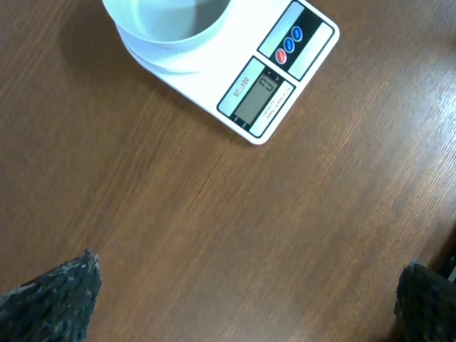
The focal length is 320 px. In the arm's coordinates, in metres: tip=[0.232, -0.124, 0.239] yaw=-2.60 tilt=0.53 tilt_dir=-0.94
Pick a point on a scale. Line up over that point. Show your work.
Scale: pixel (240, 69)
Going straight down, the gripper lands at: (265, 212)
Offset right in the picture ≈ -0.026 m
Offset up in the picture ≈ 0.147 m
Picture right, in the arm's axes = (cos(yaw), sin(yaw)) = (cos(-2.60), sin(-2.60)) = (-0.857, -0.516)
Picture up, in the arm's axes = (-sin(yaw), cos(yaw)) = (0.516, -0.857)
Move = offset right * picture right + offset up * picture up = -0.026 * (-0.857, -0.516) + 0.147 * (0.516, -0.857) = (0.098, -0.113) m
Goal = tip + move = (0.232, -0.124) + (0.098, -0.113) = (0.330, -0.237) m
Length of the move = sqrt(0.098^2 + (-0.113)^2) = 0.150 m
Already lined up (within 0.02 m)? 0.150 >= 0.02, so no
